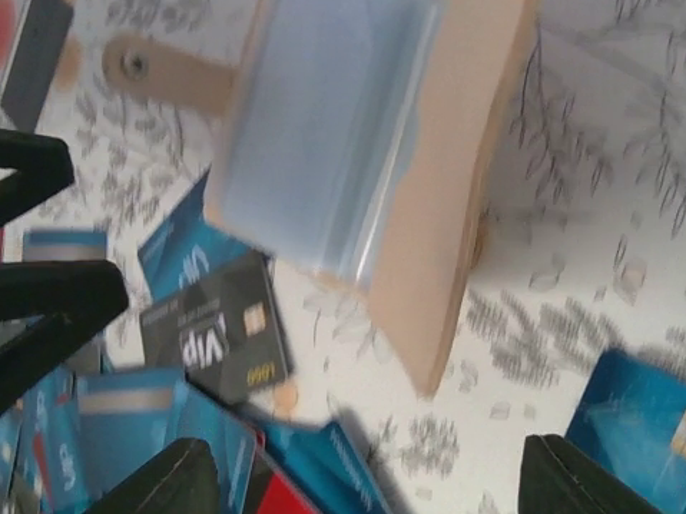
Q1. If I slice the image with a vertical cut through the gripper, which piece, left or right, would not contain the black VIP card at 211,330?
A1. right

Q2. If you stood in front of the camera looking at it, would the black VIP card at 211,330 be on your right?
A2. yes

